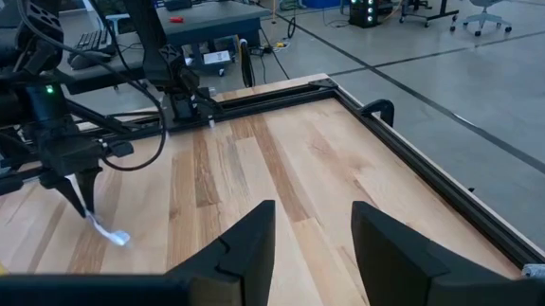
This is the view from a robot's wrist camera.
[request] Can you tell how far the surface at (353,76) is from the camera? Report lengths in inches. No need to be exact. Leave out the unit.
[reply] 122
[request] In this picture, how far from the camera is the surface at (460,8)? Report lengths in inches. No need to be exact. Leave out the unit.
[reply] 178
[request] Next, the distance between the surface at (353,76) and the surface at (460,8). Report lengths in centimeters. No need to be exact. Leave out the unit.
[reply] 283
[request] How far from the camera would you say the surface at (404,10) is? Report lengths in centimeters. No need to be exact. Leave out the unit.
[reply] 453
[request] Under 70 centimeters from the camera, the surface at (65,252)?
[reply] yep
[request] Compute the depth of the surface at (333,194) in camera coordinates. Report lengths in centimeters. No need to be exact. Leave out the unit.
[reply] 48
